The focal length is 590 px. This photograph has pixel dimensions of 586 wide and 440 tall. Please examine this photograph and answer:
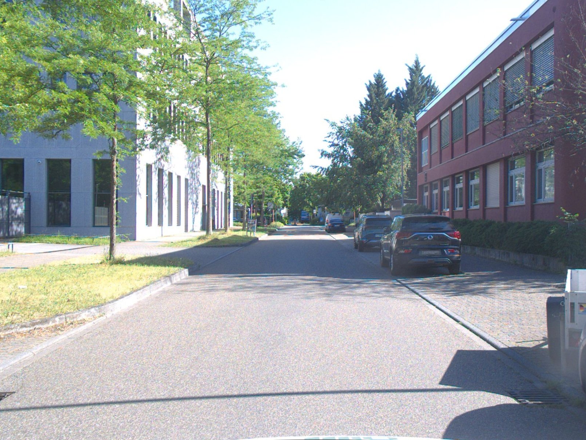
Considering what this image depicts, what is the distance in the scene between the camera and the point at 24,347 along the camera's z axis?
7.31 m

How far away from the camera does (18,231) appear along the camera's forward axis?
111 feet

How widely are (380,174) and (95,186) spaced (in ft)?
85.8

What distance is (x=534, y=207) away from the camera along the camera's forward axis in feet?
70.9

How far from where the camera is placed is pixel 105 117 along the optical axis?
58.8ft

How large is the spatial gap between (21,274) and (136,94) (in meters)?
6.57

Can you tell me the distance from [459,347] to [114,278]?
8638 mm

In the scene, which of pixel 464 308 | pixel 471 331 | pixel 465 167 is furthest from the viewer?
pixel 465 167

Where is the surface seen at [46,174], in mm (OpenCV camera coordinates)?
(-14459, -2561, 35459)

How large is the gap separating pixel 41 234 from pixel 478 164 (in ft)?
81.8

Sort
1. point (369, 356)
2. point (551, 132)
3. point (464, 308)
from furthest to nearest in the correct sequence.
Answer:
1. point (551, 132)
2. point (464, 308)
3. point (369, 356)

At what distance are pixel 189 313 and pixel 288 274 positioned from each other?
6502 mm

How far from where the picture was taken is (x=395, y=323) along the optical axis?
8689 mm

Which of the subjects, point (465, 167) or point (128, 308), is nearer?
point (128, 308)

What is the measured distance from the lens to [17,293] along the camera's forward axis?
1046 cm

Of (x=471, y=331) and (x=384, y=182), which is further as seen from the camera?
(x=384, y=182)

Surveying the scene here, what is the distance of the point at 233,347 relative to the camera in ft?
23.4

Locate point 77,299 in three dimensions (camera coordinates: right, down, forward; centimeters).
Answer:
(-357, 126, 996)

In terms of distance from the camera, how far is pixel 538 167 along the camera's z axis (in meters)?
21.2

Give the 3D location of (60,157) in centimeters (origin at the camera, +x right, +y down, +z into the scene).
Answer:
(-1360, -348, 3528)

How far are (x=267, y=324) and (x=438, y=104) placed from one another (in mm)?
30017

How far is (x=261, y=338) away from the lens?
7623mm

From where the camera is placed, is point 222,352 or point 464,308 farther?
point 464,308
